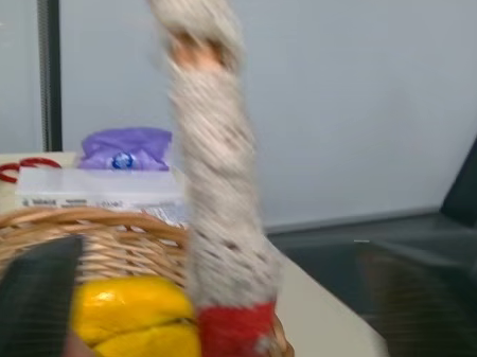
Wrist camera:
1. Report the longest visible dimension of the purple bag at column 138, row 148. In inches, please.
It measures roughly 4.5 inches.
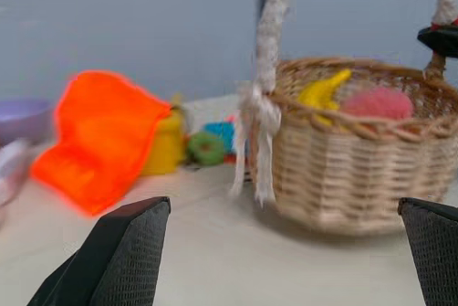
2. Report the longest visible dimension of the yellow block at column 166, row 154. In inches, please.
It measures roughly 3.3 inches.
